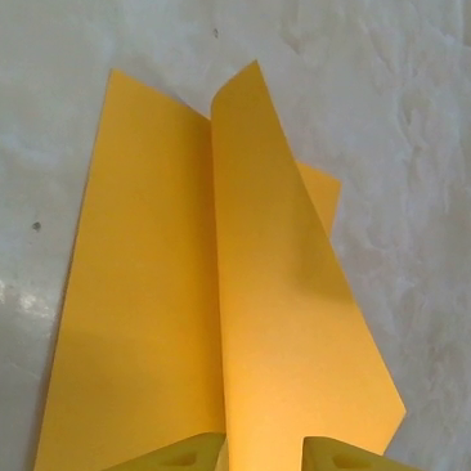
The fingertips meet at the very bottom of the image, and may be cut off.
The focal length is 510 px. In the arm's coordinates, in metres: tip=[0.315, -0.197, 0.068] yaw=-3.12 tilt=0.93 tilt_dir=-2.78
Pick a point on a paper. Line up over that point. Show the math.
Paper: at (270, 285)
Spot straight below the gripper: (99, 387)
Offset right in the picture: about 0.031 m
Offset up in the picture: about 0.025 m
Picture right, in the arm's axes = (cos(yaw), sin(yaw)) = (cos(-3.12), sin(-3.12)) = (-1.000, -0.022)
Picture up, in the arm's axes = (-sin(yaw), cos(yaw)) = (0.022, -1.000)
Move = offset right * picture right + offset up * picture up = 0.031 * (-1.000, -0.022) + 0.025 * (0.022, -1.000) = (-0.030, -0.026) m
Target = tip + move = (0.315, -0.197) + (-0.030, -0.026) = (0.285, -0.223) m
Length of the move = sqrt((-0.030)^2 + (-0.026)^2) = 0.040 m
Already lined up (within 0.02 m)? 0.040 >= 0.02, so no
